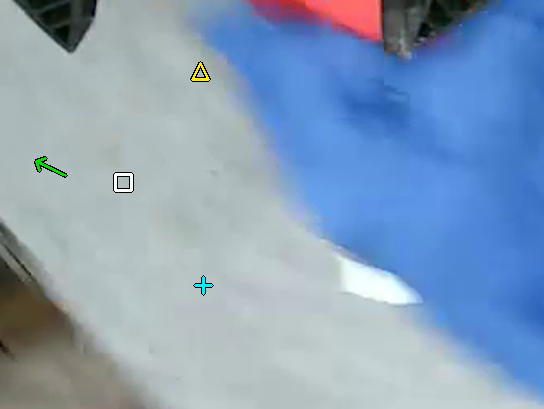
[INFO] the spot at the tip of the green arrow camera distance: 0.387 m
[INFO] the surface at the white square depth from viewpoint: 0.375 m
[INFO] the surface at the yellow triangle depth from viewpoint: 0.345 m
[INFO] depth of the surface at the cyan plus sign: 0.379 m
